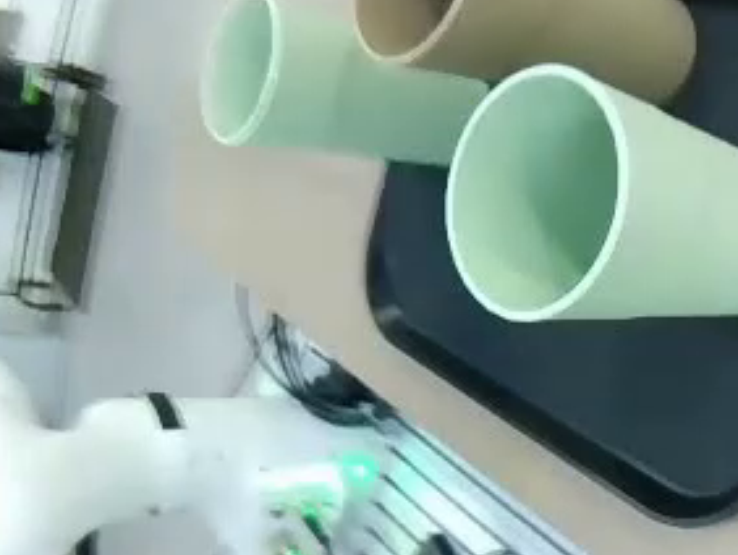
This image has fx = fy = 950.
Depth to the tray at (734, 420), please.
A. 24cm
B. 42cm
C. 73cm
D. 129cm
B

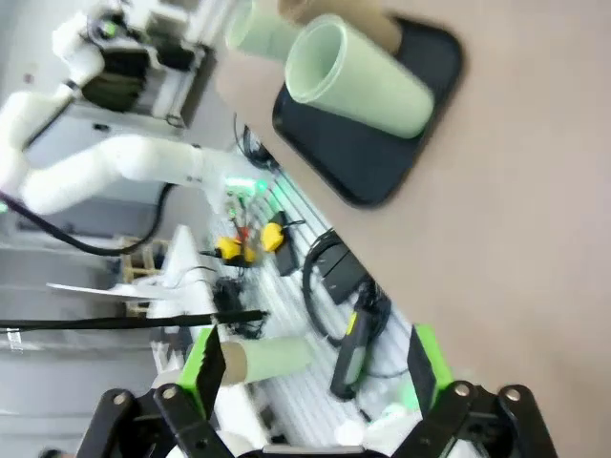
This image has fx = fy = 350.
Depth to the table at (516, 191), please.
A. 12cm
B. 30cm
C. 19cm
B

